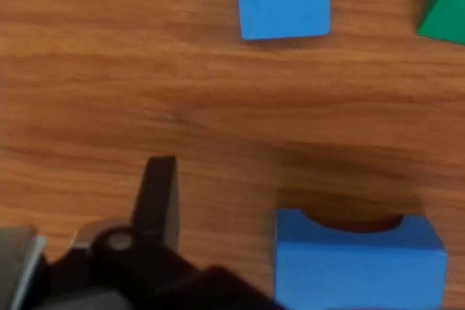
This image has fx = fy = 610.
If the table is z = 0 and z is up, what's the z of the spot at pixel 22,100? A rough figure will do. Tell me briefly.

It's 0in up.

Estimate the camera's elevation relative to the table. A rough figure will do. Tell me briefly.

It's 9in up.

